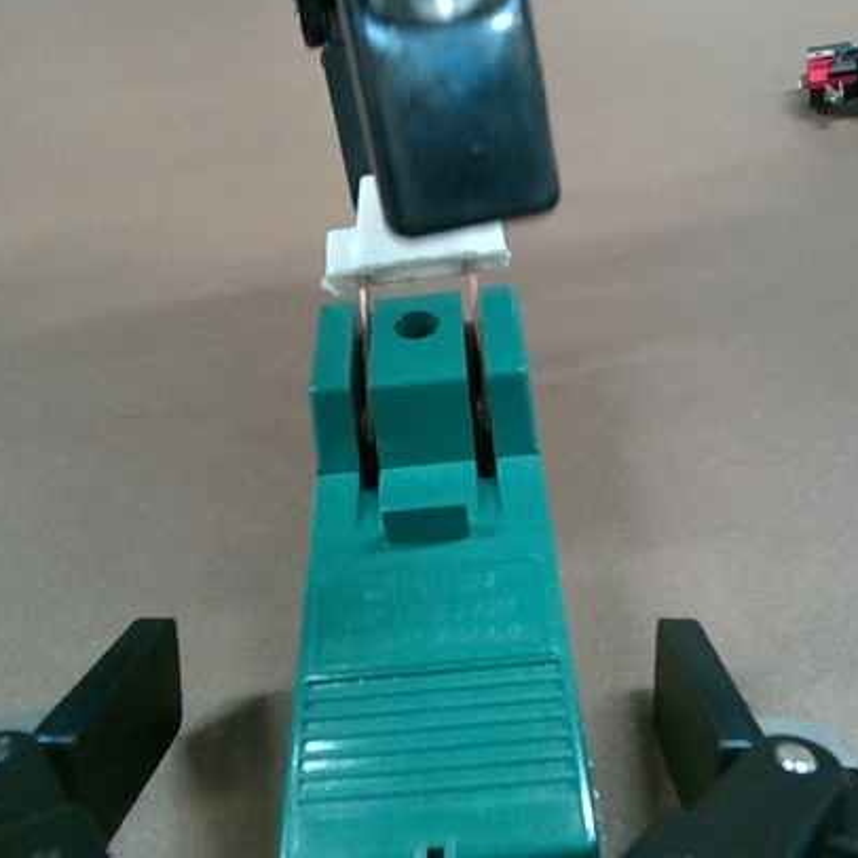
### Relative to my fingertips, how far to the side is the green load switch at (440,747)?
Around 0.007 m right.

